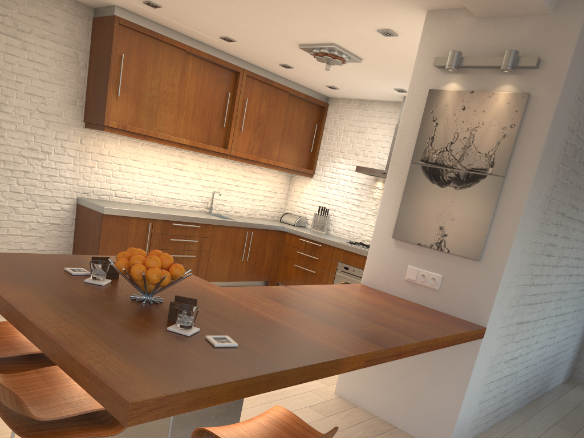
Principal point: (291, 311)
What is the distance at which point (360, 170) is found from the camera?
6385 mm

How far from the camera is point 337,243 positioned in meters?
6.51

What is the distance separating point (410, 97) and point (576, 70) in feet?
3.28

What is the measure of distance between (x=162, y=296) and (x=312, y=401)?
1.78 metres

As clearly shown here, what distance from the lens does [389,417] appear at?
3.68 metres

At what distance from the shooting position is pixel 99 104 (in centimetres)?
504

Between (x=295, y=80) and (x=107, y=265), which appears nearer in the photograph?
(x=107, y=265)

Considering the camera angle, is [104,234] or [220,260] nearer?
[104,234]

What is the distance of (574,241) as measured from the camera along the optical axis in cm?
405

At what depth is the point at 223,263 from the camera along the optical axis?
21.5ft

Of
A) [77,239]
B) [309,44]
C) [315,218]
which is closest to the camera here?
[309,44]

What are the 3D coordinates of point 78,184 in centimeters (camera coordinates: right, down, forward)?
(-234, -140, 546)

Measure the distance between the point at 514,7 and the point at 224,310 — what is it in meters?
2.38

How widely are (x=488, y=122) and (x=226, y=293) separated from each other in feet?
6.34

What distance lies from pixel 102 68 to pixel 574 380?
6173 millimetres

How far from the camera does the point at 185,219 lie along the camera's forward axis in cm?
587

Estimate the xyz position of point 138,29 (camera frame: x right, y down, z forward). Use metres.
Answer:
(-1.53, -2.81, 4.95)

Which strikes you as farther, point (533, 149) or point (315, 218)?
point (315, 218)

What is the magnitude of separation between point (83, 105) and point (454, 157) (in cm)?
400

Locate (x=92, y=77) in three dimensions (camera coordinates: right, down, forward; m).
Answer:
(-2.06, -2.41, 5.11)

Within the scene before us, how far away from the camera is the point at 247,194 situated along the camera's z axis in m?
7.26

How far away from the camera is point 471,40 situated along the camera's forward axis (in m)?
3.12

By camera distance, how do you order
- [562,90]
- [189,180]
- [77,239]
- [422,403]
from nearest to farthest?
[562,90], [422,403], [77,239], [189,180]
